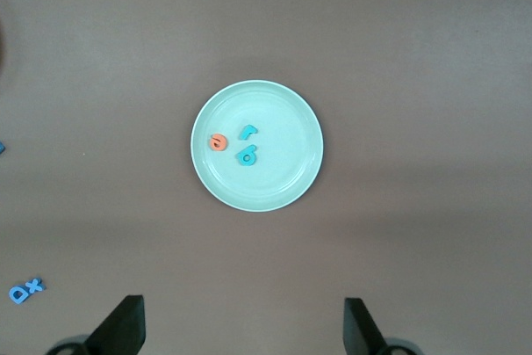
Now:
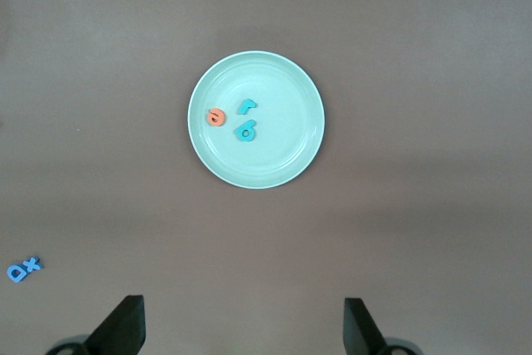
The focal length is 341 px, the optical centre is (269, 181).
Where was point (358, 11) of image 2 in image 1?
[355, 42]
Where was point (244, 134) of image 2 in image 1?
[245, 159]
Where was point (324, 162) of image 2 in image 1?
[323, 185]
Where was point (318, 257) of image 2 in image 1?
[317, 278]
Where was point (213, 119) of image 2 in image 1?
[215, 145]
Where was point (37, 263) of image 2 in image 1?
[39, 284]
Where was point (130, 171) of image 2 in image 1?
[133, 194]
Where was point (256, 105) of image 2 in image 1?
[257, 131]
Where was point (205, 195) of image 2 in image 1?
[207, 217]
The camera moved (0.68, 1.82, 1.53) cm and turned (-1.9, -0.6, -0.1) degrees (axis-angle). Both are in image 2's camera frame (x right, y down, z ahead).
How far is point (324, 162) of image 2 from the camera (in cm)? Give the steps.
Match in image 1: (323, 185)
Lens distortion: small
Without the rotation = (323, 185) rotated by (1.9, 0.6, 0.1) degrees = (327, 174)
Parallax in y = 174 - 162 = 12 px
Pixels from centre = 174 - 181 = -7 px
Depth = (focal length · move down - pixels from centre · move ahead) / parallax = (341 · 1.82 - (-7) · 1.53) / 12 = (620.62 - (-10.71)) / 12 = 631.33 / 12 = 52.6 cm
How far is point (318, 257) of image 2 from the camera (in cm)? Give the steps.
Match in image 1: (317, 278)
Lens distortion: small
Without the rotation = (317, 278) rotated by (1.9, 0.6, 0.1) degrees = (320, 266)
Parallax in y = 266 - 257 = 9 px, too small to triangulate
Depth ≈ 57.4 cm
